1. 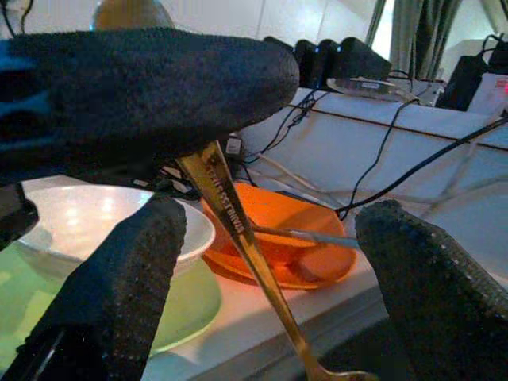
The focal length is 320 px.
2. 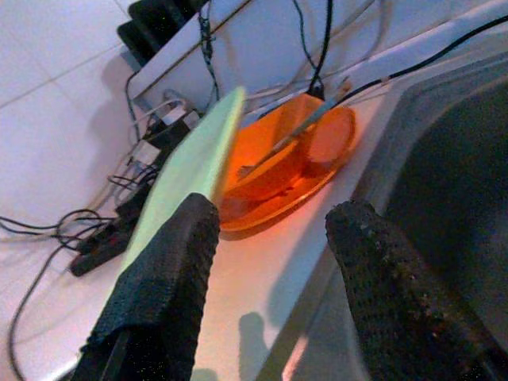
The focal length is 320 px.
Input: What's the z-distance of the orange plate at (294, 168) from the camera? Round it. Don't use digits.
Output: thirteen inches
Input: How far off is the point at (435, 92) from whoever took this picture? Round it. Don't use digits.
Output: thirteen inches
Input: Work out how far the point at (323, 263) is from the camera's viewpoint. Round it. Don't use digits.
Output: nine inches
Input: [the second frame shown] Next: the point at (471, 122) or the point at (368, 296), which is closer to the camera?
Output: the point at (368, 296)
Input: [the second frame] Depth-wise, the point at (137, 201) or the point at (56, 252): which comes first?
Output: the point at (137, 201)
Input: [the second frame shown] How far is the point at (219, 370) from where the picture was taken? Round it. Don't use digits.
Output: eight inches
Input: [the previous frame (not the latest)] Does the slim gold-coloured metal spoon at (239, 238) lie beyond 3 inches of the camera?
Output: yes
